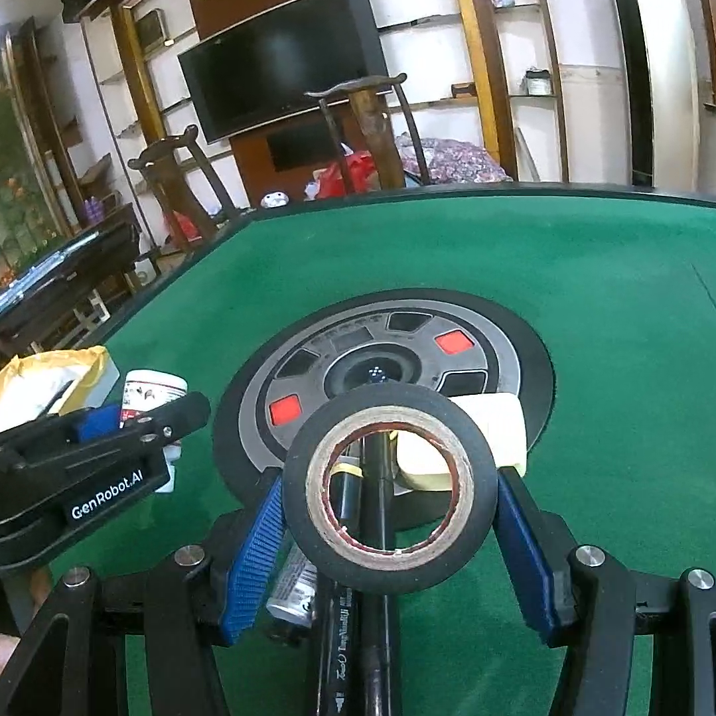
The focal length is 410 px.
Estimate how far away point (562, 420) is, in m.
0.208
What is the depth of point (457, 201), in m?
0.523
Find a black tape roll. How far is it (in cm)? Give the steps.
Location: (365, 410)
Endpoints: (283, 488), (497, 488)
Size in pixels = 497 - 283 = 214 px
Actual size ≈ 5.7 cm
Distance from the camera = focal length * actual size / size in pixels = 410 * 5.7 / 214 = 10.9 cm
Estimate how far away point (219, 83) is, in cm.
180.5
